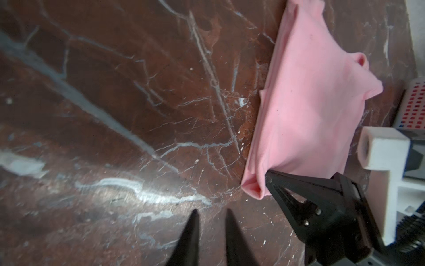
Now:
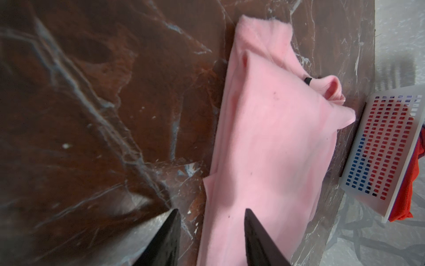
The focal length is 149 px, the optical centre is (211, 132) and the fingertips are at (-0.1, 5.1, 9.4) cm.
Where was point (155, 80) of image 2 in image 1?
[228, 42]
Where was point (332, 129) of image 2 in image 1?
[358, 91]
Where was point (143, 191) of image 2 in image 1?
[217, 106]
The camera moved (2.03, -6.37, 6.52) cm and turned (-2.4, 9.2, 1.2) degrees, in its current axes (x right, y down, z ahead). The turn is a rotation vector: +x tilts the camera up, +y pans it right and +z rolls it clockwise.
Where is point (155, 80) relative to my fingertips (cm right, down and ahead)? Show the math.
Match in image 1: (228, 42)
Lens distortion: small
Without the rotation = (228, 42) rotated by (2.4, -9.2, -1.2) degrees = (202, 34)
Disparity in x = 202 - 155 = 47 px
Pixels from centre = 202 - 211 = -9 px
Depth = (focal length · move right - pixels from centre · move ahead) / disparity = (149 · 2.03 - (-9) · 6.52) / 47 = (302.47 - (-58.68)) / 47 = 361.15 / 47 = 7.7 cm
Right of the camera ≈ -2.9 cm
Down from the camera ≈ -2.5 cm
From the fingertips = (right, down, depth) - fingertips = (-2.9, -2.5, 7.7) - (-0.1, 5.1, 9.4) = (-2.8, -7.6, -1.7) cm
If I closed now, would that point be between the fingertips? no
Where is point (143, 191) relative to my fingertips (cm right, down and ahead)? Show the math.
Match in image 1: (217, 106)
Lens distortion: small
Without the rotation = (217, 106) rotated by (2.4, -9.2, -1.2) degrees = (192, 99)
Disparity in y = 99 - 191 = -92 px
Pixels from centre = 99 - 132 = -33 px
Depth = (focal length · move down - pixels from centre · move ahead) / disparity = (149 · (-6.37) - (-33) · 6.52) / (-92) = (-949.13 - (-215.16)) / (-92) = -733.97 / (-92) = 8.0 cm
Right of the camera ≈ -3.7 cm
Down from the camera ≈ 2.9 cm
From the fingertips = (right, down, depth) - fingertips = (-3.7, 2.9, 8.0) - (-0.1, 5.1, 9.4) = (-3.6, -2.2, -1.4) cm
If I closed now, would that point be between the fingertips? no
